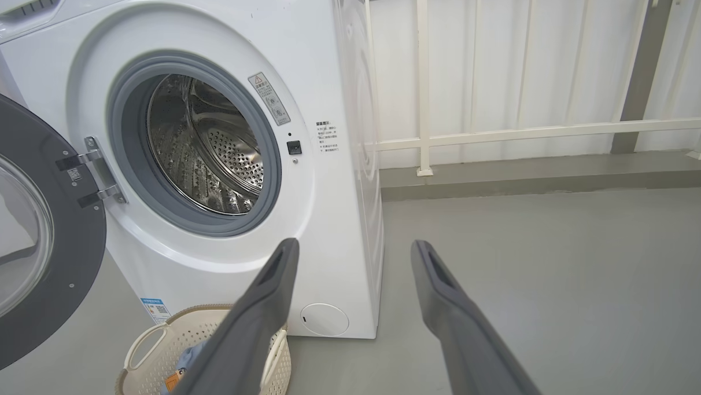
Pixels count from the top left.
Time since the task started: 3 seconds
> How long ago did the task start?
The task started 3 seconds ago.
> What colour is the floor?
Grey
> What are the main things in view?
Washing machine, laundry basket, railing, gripper fingers
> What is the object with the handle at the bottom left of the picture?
It is a cream-coloured basket with some cloth in it.
> Estimate depth: the white railing at <526, 131>.
112.2 cm
